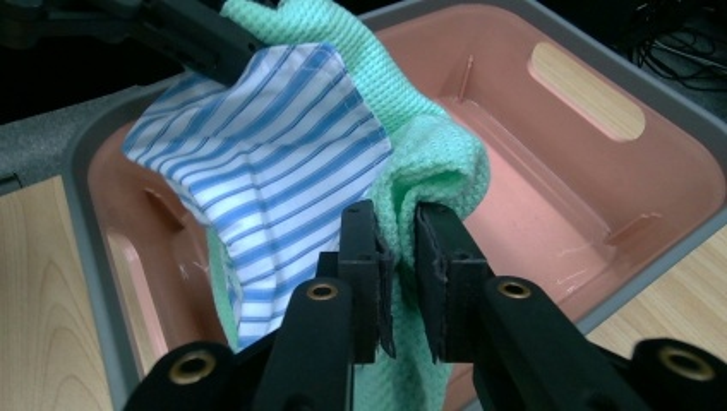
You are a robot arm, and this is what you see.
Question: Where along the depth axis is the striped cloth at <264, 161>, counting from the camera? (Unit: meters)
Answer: The camera is 0.130 meters from the striped cloth at <264, 161>.

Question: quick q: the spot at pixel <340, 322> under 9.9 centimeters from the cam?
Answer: yes

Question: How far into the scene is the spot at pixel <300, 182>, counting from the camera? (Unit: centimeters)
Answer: About 12.6 centimeters from the camera.

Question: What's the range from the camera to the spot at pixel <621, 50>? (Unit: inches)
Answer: Roughly 53.4 inches from the viewpoint.

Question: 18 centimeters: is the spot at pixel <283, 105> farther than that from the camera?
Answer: no

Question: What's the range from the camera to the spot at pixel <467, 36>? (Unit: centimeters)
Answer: Estimated at 26.2 centimeters.

